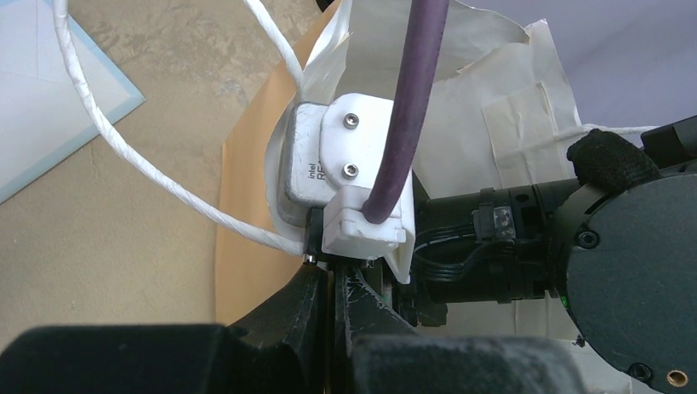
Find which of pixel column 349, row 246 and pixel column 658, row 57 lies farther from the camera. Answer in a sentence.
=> In this photo, of pixel column 349, row 246 and pixel column 658, row 57, the more distant one is pixel column 658, row 57.
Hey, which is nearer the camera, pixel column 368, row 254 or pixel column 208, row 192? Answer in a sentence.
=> Depth-wise, of pixel column 368, row 254 and pixel column 208, row 192, the nearer is pixel column 368, row 254.
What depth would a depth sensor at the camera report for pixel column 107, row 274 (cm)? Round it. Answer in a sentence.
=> Pixel column 107, row 274 lies at roughly 28 cm from the camera.
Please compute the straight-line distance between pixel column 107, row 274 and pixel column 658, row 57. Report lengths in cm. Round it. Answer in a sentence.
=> Pixel column 107, row 274 and pixel column 658, row 57 sit about 73 cm from each other.
